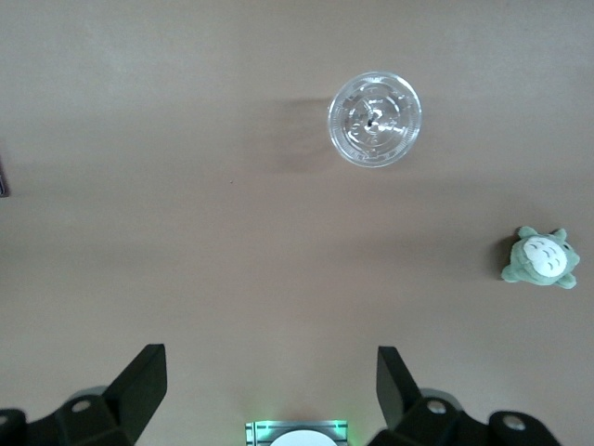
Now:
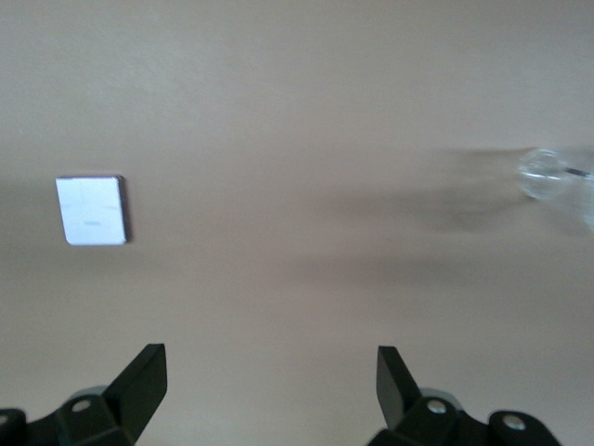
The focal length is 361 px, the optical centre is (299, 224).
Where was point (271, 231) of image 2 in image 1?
[129, 180]
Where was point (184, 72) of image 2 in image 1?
[28, 39]
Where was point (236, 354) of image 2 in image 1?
[117, 290]
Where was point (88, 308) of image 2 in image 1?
out of view
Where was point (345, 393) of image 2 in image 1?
[216, 320]
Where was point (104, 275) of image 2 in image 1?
out of view
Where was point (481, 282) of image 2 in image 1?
[317, 217]
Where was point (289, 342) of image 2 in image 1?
[160, 277]
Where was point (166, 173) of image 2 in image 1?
[30, 132]
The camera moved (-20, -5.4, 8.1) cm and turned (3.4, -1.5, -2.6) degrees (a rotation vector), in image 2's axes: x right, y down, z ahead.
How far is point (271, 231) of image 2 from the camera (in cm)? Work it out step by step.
Same point in image 1: (129, 180)
Lens distortion: small
Corrected for the turn = (129, 180) rotated by (-3.4, 1.5, 2.6) degrees = (143, 195)
Disparity in x = 143 - 271 = -128 px
Pixels from centre = 143 - 299 = -156 px
Depth = (focal length * move right - pixels from centre * move ahead) / disparity = (361 * (-20) - (-156) * 8.1) / (-128) = (-7220 - (-1263.6)) / (-128) = -5956.4 / (-128) = 46.5 cm
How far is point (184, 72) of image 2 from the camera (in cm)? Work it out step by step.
Same point in image 1: (28, 39)
Lens distortion: small
Corrected for the turn = (28, 39) rotated by (-3.4, 1.5, 2.6) degrees = (58, 57)
Disparity in x = 58 - 184 = -126 px
Pixels from centre = 58 - 299 = -241 px
Depth = (focal length * move right - pixels from centre * move ahead) / disparity = (361 * (-20) - (-241) * 8.1) / (-126) = (-7220 - (-1952.1)) / (-126) = -5267.9 / (-126) = 41.8 cm
